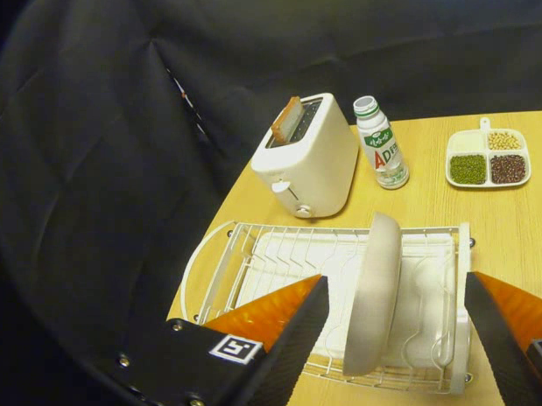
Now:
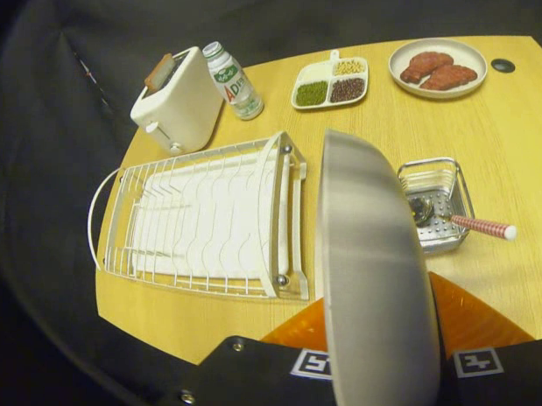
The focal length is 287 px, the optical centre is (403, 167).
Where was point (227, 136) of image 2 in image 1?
[365, 204]
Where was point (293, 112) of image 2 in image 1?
[448, 188]
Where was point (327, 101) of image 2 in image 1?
[488, 181]
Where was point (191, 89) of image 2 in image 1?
[328, 146]
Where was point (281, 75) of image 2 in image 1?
[423, 139]
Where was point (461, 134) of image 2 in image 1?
out of view
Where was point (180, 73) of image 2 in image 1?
[318, 127]
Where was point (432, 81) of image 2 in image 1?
out of view
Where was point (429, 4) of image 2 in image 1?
out of view
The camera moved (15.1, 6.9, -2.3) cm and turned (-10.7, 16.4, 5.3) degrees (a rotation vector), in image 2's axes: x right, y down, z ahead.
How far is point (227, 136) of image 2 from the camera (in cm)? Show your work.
Match in image 1: (365, 204)
Lens distortion: too large to triangulate
Depth ≈ 50.6 cm
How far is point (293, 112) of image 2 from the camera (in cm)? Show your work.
Match in image 1: (448, 188)
Lens distortion: too large to triangulate
Depth ≈ 52.8 cm
